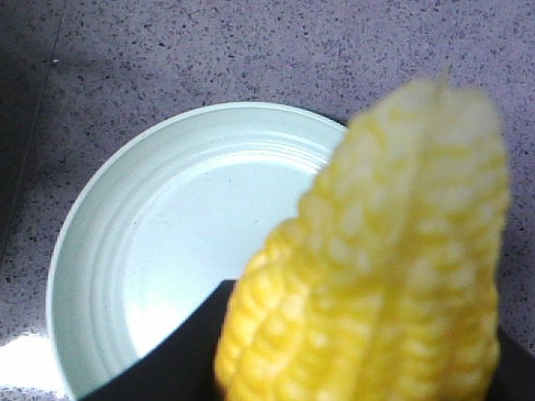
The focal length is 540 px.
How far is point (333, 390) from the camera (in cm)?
7.0
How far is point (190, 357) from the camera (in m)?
0.083
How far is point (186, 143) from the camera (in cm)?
29.6
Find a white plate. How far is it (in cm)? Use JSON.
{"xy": [173, 215], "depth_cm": 30.0}
